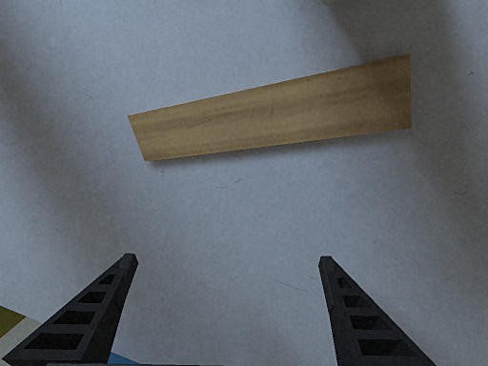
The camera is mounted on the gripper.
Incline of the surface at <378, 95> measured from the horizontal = 0 degrees
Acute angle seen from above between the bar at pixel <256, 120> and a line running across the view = 14 degrees
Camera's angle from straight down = 33 degrees
